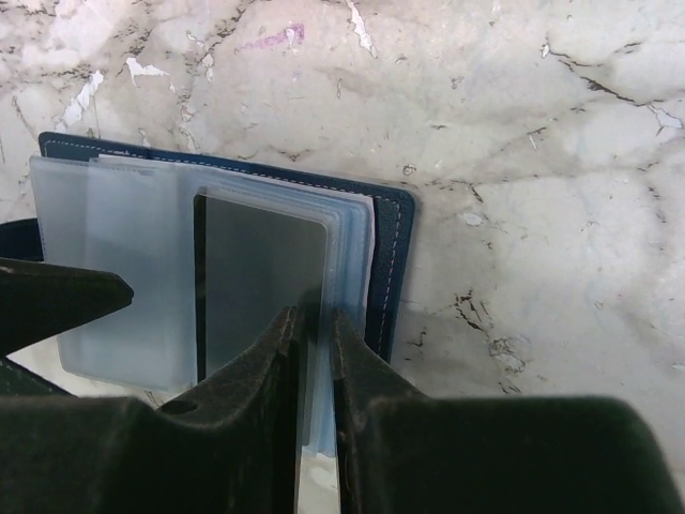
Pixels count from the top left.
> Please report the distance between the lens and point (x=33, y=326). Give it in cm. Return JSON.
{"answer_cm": 14.2}
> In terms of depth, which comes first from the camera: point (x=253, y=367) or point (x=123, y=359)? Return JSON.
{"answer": "point (x=253, y=367)"}
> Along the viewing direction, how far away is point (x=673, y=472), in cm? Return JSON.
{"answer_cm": 13.0}
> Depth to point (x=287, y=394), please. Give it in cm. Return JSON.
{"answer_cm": 10.2}
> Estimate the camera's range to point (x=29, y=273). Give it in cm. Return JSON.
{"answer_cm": 13.0}
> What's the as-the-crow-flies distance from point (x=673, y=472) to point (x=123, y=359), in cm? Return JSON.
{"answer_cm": 20.1}
